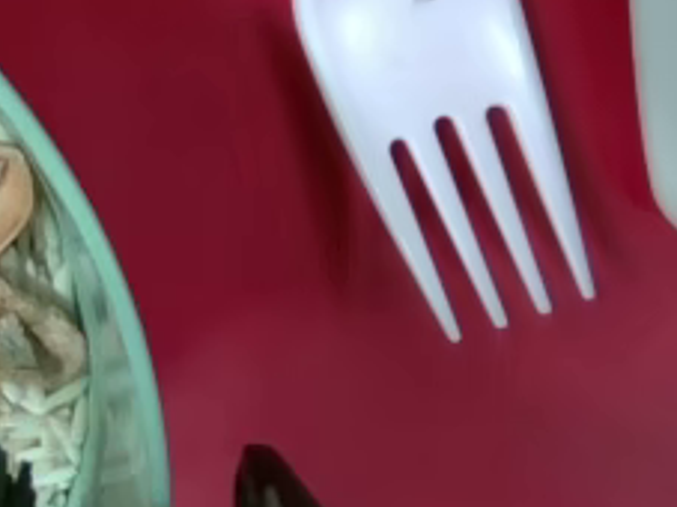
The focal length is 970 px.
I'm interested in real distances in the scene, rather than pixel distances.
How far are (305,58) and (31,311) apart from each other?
0.150 feet

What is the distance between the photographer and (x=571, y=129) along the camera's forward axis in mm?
127

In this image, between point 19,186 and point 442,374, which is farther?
point 442,374

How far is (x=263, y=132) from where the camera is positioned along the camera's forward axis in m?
0.12

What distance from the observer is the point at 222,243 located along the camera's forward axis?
0.13m

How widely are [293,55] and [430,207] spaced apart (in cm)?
2.6

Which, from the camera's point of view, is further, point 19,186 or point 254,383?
point 254,383

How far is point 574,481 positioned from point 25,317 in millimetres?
76

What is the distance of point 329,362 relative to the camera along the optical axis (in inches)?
5.18

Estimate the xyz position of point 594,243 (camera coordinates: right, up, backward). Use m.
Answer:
(0.031, 0.002, -0.132)

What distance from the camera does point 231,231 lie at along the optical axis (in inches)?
4.93

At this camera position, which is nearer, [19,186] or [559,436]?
[19,186]

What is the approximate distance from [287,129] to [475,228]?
0.088 ft

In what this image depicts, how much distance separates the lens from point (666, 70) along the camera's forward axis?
123 mm

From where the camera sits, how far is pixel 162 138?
0.397ft

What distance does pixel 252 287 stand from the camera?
12.8cm

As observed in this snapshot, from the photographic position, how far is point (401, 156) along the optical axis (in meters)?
0.12

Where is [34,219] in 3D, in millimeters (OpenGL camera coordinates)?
(-36, 4, -111)

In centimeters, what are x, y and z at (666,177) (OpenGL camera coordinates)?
(3.9, 1.0, -12.8)

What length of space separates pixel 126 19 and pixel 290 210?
32mm

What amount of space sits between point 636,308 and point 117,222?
0.220 feet
